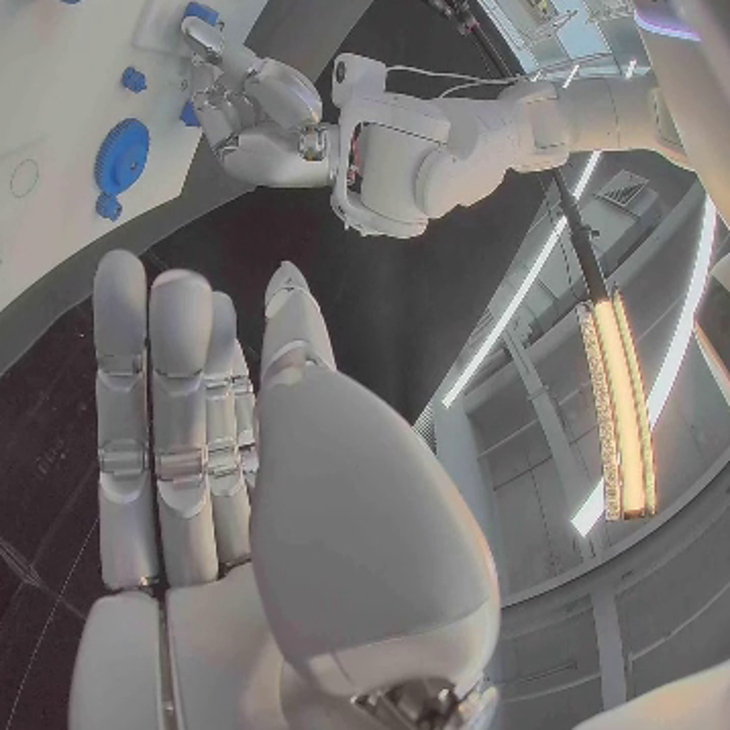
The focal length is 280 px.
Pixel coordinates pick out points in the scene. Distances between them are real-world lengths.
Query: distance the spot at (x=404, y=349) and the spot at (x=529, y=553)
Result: 2.17 meters.
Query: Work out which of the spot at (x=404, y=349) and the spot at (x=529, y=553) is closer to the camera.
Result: The spot at (x=404, y=349).
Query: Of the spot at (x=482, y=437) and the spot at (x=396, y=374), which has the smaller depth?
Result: The spot at (x=396, y=374).
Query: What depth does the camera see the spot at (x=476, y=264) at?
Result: 1.23 meters.
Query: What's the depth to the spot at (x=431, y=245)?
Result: 1.14 meters.
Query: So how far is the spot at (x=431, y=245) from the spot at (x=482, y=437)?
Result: 2.36 meters.
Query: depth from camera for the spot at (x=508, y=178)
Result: 1.13 meters.
